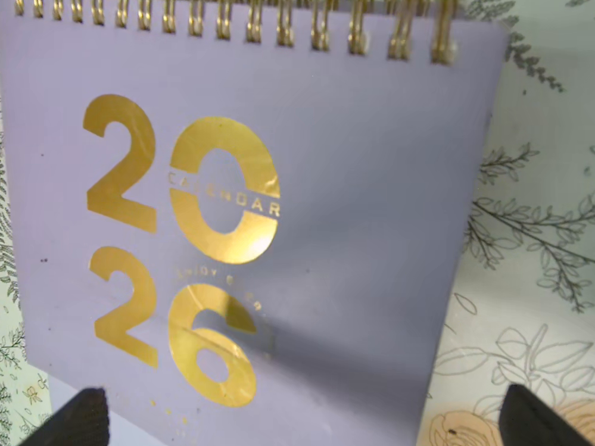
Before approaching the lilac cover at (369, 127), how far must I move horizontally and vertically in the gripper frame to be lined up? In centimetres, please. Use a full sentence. To center the lilac cover at (369, 127) on the tool axis, the gripper moves 1.5 centimeters right and 5.8 centimeters up.
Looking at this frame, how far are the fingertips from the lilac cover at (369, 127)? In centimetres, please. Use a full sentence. The separation between the fingertips and the lilac cover at (369, 127) measures 6.4 centimeters.
